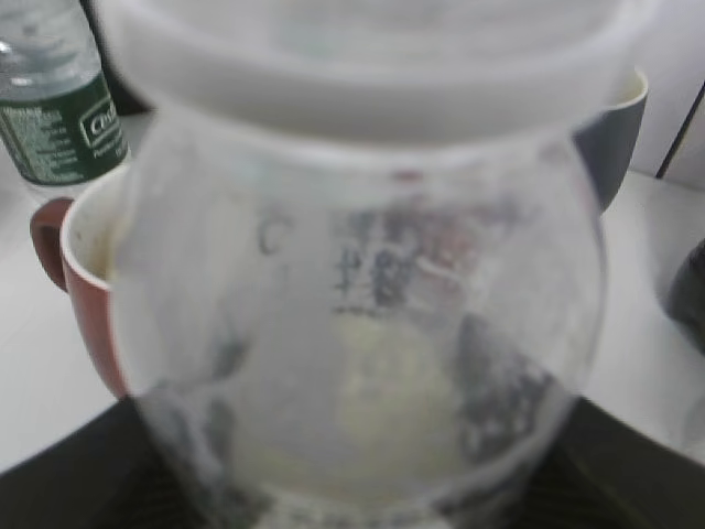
(1) How much distance separates the camera from pixel 610,58? Round it.
Solution: 29 cm
(2) Give the 3D distance separating pixel 555,514 and pixel 89,277. Round it.
Solution: 15 cm
(3) Please compute the straight-line distance between pixel 681,255 and pixel 21,154. Round it.
Solution: 35 cm
(4) What's the length of the vector from pixel 684,177 to pixel 110,107? Round it.
Solution: 34 cm
(5) Please compare pixel 684,177 and pixel 110,107 and say which is nearer to the camera.
Solution: pixel 110,107
(6) Tell me by how much pixel 89,277 is farther from the camera than pixel 555,514. Round it.
Solution: 10 cm
(7) the depth at pixel 21,154? Round it.
Solution: 27 cm
